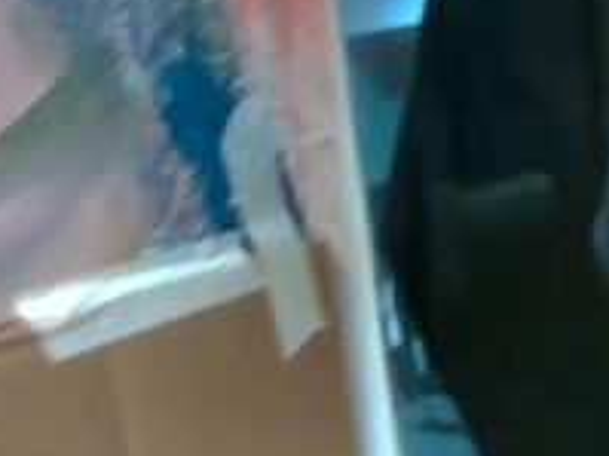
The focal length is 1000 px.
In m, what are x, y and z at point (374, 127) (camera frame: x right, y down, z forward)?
(0.062, -0.085, 0.852)

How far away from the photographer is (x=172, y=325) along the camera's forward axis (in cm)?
71.0

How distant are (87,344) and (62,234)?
7.1 cm

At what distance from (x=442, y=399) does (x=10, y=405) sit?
0.373 meters

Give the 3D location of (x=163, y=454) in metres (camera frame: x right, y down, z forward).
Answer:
(-0.094, 0.156, 0.702)

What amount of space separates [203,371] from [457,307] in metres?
0.222

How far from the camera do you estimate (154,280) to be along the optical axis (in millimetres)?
701

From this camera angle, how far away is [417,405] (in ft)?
2.866

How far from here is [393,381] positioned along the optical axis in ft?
2.871

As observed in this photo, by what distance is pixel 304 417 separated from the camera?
80.1cm

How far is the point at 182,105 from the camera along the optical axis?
28.61 inches

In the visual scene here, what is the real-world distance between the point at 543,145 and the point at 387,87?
0.154 metres

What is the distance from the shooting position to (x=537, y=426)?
78.7 centimetres

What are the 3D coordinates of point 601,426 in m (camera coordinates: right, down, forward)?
(0.231, 0.155, 0.745)

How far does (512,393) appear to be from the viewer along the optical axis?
0.798m

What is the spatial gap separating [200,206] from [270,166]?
0.077 metres

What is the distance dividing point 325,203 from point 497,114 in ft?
0.526

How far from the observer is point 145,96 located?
70.4 cm
